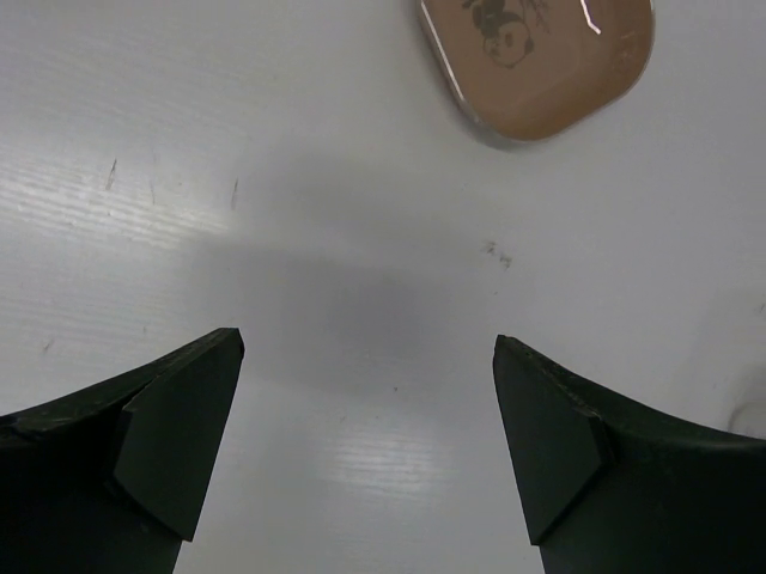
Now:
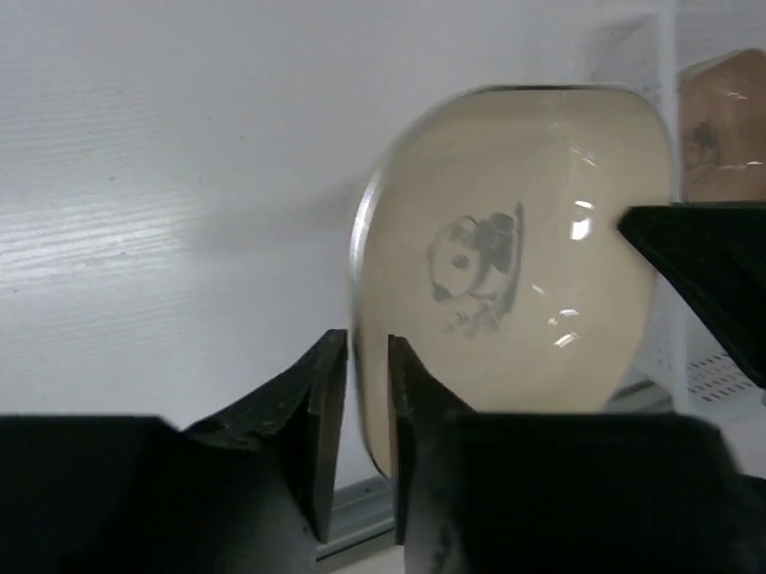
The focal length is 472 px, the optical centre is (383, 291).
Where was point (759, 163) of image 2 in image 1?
out of view
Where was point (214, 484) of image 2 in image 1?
on the gripper
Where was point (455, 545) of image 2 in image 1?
on the gripper
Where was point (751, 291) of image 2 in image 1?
out of view
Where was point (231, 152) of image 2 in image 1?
[376, 399]
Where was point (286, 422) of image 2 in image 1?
on the gripper
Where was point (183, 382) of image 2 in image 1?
out of view
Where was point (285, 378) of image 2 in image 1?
on the gripper
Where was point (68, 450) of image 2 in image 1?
on the gripper
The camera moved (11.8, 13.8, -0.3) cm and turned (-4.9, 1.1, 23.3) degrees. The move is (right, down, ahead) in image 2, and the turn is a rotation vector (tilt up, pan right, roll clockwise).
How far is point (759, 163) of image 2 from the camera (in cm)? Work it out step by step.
Match in image 1: out of view, so can't triangulate
Depth ≈ 43.6 cm
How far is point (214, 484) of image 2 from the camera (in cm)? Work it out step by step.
Match in image 1: it moves with the camera, so can't triangulate
Depth ≈ 4.5 cm
